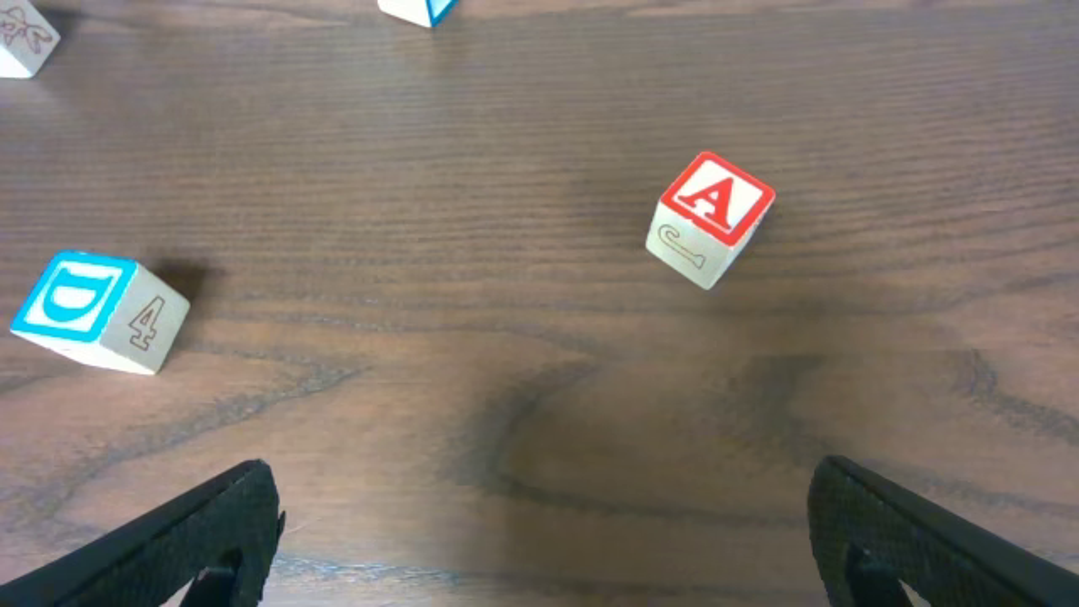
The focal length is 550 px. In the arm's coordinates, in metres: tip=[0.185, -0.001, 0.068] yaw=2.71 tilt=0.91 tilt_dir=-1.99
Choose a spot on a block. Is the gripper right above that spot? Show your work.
Block: pixel (103, 312)
Going straight down, the gripper lands at: (540, 538)
Error right in the image ≈ -0.135 m
Error up in the image ≈ 0.061 m
Image right, in the arm's axes = (cos(yaw), sin(yaw)) = (cos(2.71), sin(2.71)) = (-0.908, 0.418)
Image up, in the arm's axes = (-sin(yaw), cos(yaw)) = (-0.418, -0.908)
Move = error right × image right + error up × image up = -0.135 × (-0.908, 0.418) + 0.061 × (-0.418, -0.908) = (0.097, -0.112) m
Goal = tip + move = (0.185, -0.001) + (0.097, -0.112) = (0.282, -0.113) m
Length of the move = √(0.097² + (-0.112)²) = 0.148 m
Lined up (within 0.02 m)? 0.148 ≥ 0.02, so no
